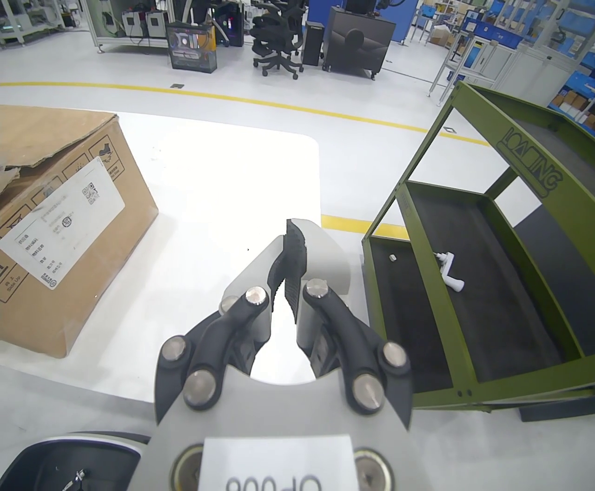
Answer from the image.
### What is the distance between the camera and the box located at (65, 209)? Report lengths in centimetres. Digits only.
21

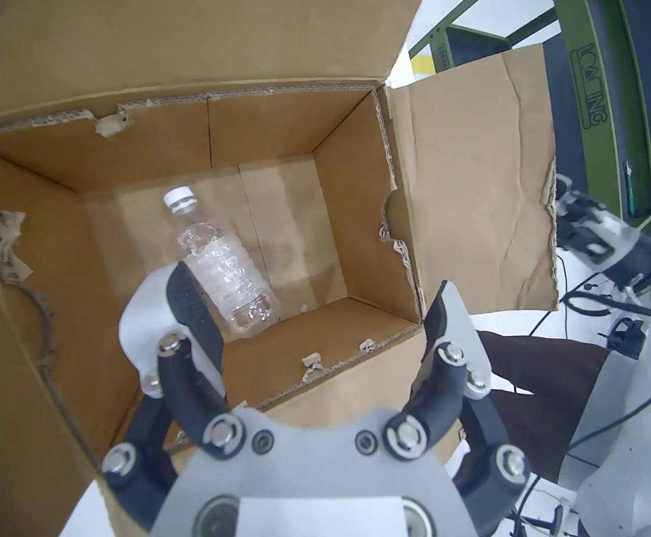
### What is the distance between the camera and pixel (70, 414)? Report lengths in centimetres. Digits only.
14

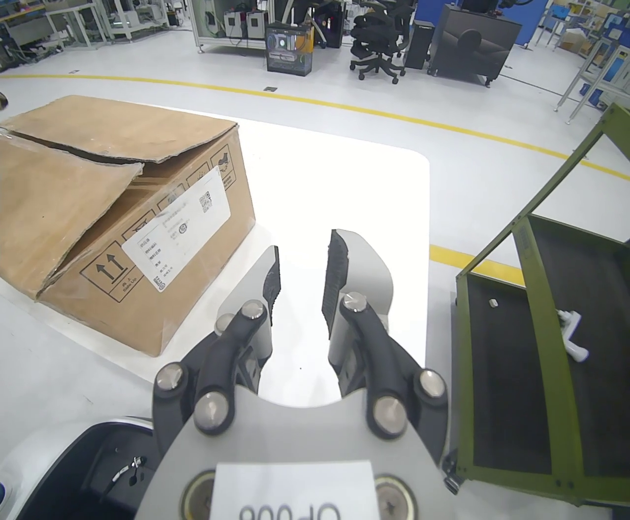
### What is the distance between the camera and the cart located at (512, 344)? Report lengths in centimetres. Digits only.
76

